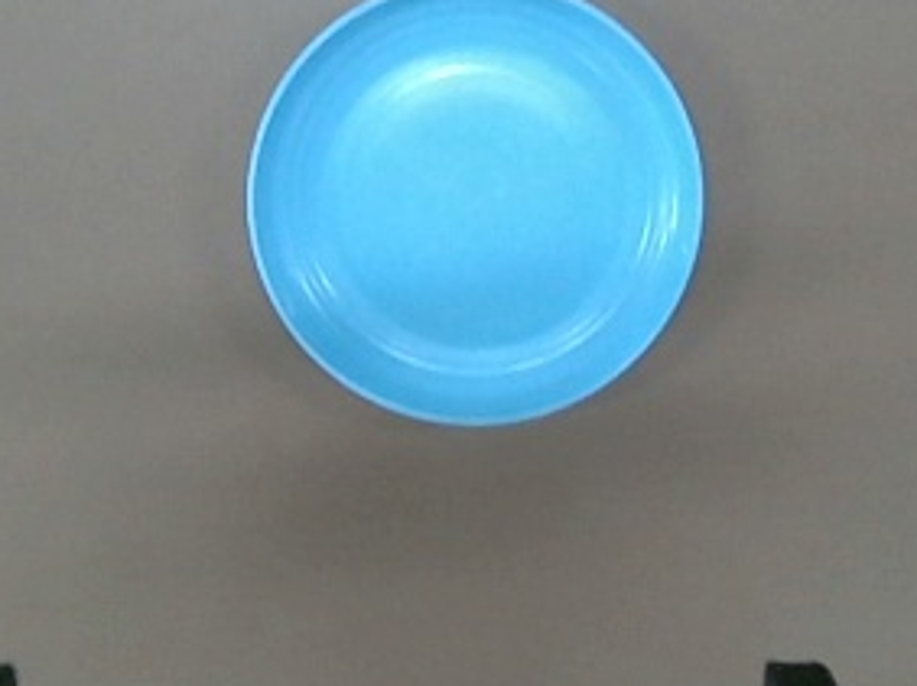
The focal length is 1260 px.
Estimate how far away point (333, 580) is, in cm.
59.9
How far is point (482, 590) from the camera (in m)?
0.60
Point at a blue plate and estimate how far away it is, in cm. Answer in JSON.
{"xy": [476, 170], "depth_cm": 56.5}
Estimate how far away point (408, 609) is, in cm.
60.2
